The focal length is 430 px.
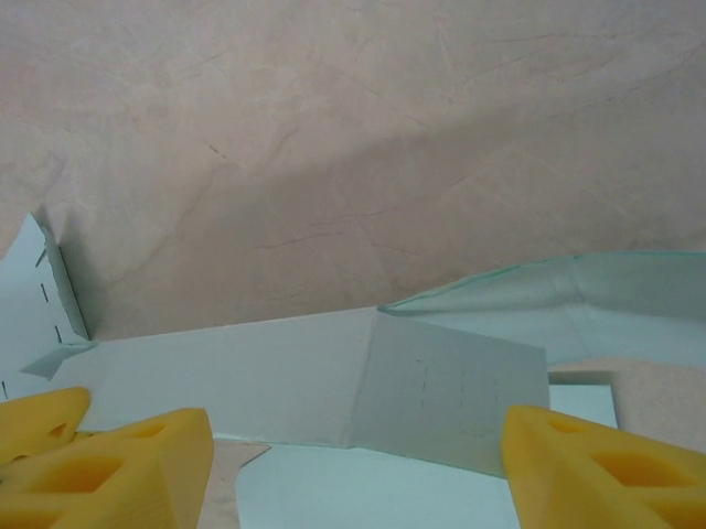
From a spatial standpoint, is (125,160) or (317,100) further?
(125,160)

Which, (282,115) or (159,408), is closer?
(159,408)

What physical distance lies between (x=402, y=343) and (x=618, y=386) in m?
0.107

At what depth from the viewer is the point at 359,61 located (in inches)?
8.78

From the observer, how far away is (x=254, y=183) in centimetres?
26.5

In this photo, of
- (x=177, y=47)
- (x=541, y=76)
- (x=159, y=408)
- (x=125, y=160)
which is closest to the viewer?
(x=159, y=408)

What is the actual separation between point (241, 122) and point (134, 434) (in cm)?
22.7

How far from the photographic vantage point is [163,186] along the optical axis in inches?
12.26

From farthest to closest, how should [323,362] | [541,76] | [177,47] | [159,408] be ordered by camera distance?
1. [177,47]
2. [541,76]
3. [159,408]
4. [323,362]

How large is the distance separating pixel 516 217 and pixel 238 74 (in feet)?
0.622

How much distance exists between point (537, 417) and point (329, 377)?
2.28 inches

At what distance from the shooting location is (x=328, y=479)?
24.7 centimetres

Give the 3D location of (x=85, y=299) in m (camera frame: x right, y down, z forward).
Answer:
(-0.230, 0.029, 0.376)

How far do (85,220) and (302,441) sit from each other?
34.5 centimetres

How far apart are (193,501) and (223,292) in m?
0.209

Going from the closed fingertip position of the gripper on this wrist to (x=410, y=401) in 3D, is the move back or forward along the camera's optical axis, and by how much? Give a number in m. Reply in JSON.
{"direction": "forward", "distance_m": 0.018}

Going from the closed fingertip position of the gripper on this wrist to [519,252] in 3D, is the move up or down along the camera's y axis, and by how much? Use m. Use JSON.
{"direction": "up", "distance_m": 0.041}

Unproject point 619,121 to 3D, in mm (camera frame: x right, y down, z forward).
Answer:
(105, -56, 166)

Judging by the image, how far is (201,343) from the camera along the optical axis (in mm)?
160

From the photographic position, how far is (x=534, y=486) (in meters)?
0.078

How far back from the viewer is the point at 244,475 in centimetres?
28.4

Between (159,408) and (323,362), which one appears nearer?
(323,362)

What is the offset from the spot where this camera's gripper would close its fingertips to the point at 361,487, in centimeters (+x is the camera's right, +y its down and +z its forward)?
(0.6, 8.6, 14.2)

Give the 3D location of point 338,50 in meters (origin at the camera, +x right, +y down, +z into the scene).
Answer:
(-0.005, -0.115, 0.229)

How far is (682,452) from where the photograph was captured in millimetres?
68

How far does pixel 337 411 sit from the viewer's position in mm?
113

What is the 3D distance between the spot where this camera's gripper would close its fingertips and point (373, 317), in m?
0.041
